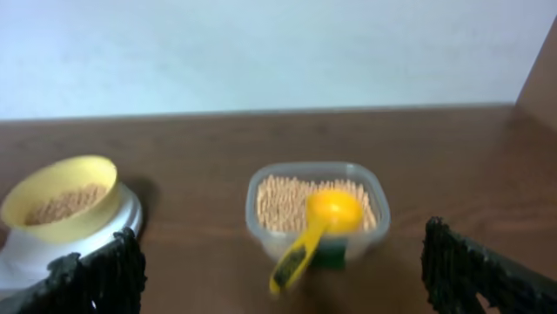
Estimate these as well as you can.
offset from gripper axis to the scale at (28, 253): Left by 28 cm, down by 16 cm.
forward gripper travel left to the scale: 17 cm.
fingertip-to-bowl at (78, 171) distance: 39 cm.
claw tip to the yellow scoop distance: 23 cm.
